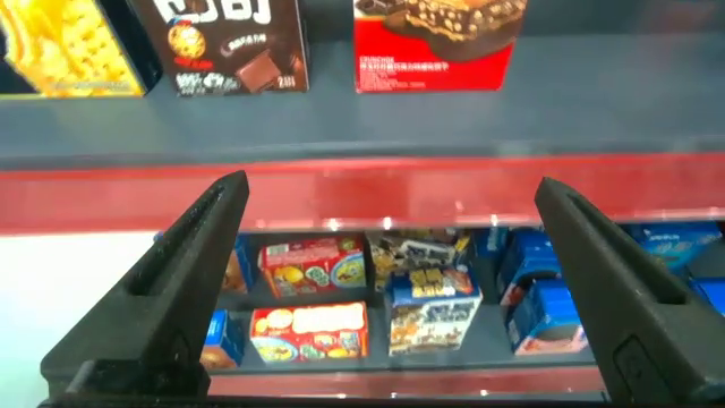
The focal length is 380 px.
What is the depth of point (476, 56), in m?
0.232
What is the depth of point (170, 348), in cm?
7.5
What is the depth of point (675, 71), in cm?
26.8
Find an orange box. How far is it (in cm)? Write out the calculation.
Position in the image: (306, 333)
Endpoints: (250, 336), (367, 329)
Span in pixels = √((367 - 250)² + (336 - 329)²) = 117 px
Physical span ≈ 14.2 cm
Distance = focal length × physical span / span in pixels = 380 × 14.2 / 117 = 46.1 cm
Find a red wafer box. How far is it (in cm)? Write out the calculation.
Position in the image: (434, 44)
Endpoints: (355, 46), (512, 46)
Span in pixels = 512 - 355 = 157 px
Physical span ≈ 9.6 cm
Distance = focal length × physical span / span in pixels = 380 × 9.6 / 157 = 23.2 cm
